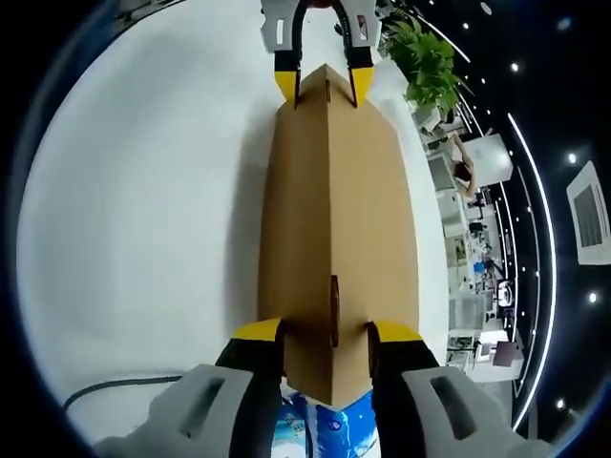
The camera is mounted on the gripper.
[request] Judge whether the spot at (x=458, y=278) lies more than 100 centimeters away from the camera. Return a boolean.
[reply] True
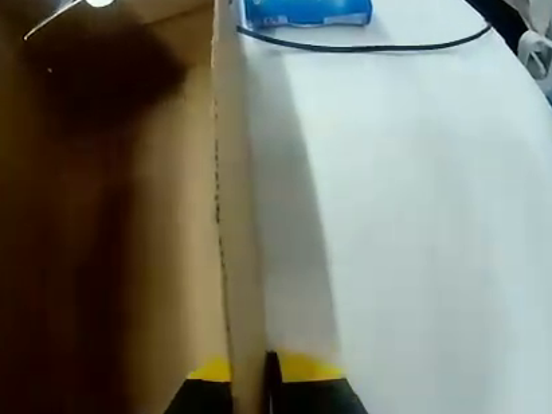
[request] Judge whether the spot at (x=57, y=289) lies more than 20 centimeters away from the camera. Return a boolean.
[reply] False
